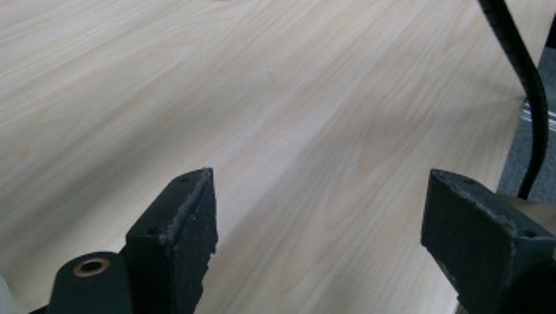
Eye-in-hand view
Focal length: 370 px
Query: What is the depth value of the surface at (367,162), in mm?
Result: 212
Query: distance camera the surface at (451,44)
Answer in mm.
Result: 294
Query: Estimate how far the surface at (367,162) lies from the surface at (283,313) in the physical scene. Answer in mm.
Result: 99
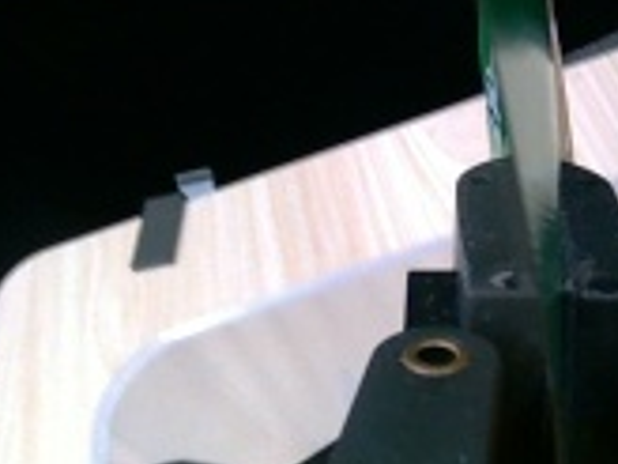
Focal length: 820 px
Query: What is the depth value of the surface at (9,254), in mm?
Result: 1110
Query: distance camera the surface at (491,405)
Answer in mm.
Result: 64
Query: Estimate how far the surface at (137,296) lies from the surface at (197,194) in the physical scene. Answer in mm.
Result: 66
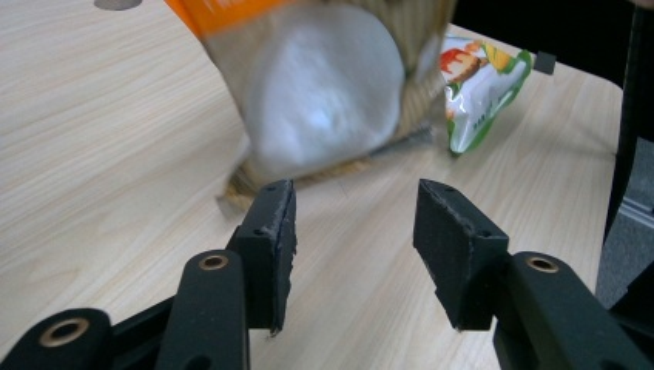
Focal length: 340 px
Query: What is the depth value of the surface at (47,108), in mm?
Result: 255
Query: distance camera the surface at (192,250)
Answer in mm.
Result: 190
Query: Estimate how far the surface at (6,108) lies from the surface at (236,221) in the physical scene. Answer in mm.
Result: 208
